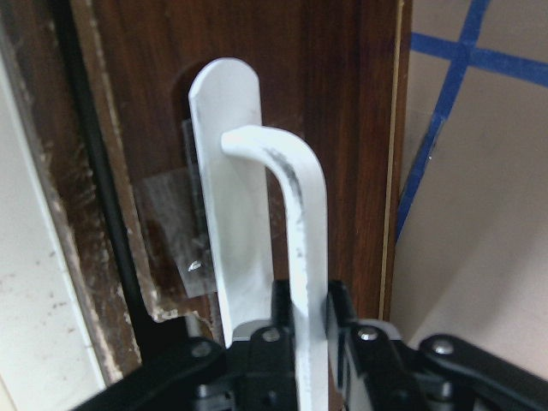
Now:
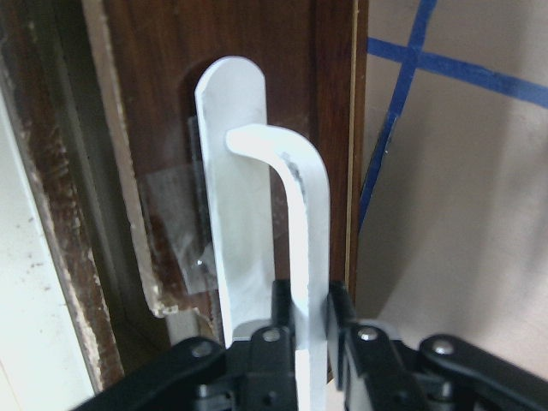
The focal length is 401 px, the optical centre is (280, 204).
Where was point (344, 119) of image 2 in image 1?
[385, 123]
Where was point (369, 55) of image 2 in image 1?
[413, 52]
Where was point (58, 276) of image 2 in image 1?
[84, 317]
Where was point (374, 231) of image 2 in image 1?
[413, 243]
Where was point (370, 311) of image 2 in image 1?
[406, 326]
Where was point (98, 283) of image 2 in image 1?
[128, 322]
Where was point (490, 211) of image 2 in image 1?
out of view
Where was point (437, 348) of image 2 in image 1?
on the gripper
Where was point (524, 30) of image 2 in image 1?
out of view
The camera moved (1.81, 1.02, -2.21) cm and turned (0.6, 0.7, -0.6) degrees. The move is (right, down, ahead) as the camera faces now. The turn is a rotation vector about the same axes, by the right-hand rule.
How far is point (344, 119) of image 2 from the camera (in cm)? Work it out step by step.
In image 1: (385, 123)
Lens distortion: small
Corrected for the turn = (385, 123) rotated by (-0.6, -0.7, 0.6) degrees = (380, 129)
Shift in x = 380 − 344 = 36 px
Pixels from centre = 380 − 280 = 100 px
Depth = (focal length × move right − pixels from centre × move ahead) / shift = (401 × 1.81 − 100 × (-2.21)) / 36 = (725.81 − (-221)) / 36 = 946.81 / 36 = 26.3 cm
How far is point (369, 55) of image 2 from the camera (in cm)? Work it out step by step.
In image 1: (413, 52)
Lens distortion: small
Corrected for the turn = (413, 52) rotated by (-0.6, -0.7, 0.6) degrees = (409, 59)
Shift in x = 409 − 369 = 40 px
Pixels from centre = 409 − 280 = 129 px
Depth = (focal length × move right − pixels from centre × move ahead) / shift = (401 × 1.81 − 129 × (-2.21)) / 40 = (725.81 − (-285.09)) / 40 = 1010.9 / 40 = 25.3 cm
